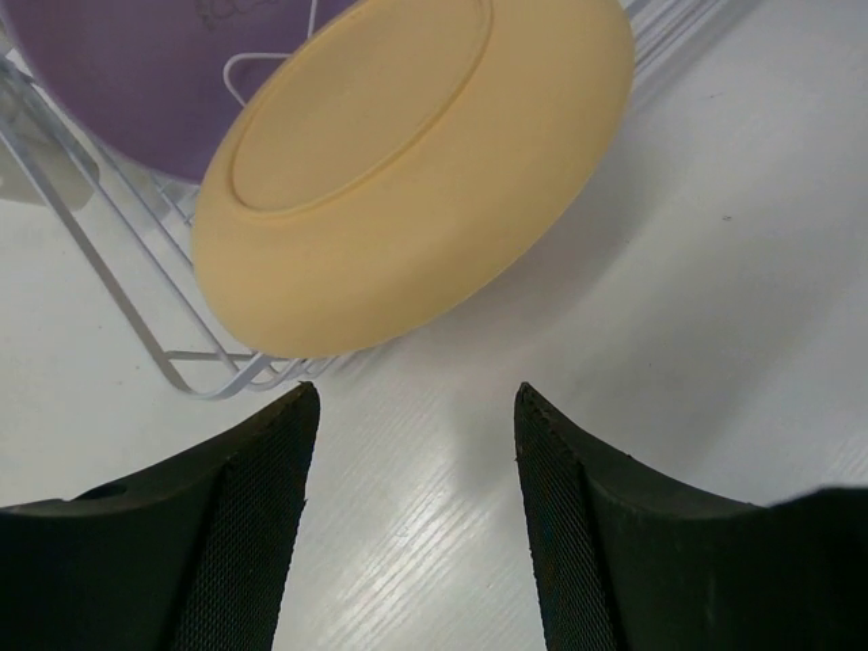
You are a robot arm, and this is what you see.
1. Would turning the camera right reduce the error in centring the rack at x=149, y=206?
no
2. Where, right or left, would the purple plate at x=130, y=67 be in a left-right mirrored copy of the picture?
right
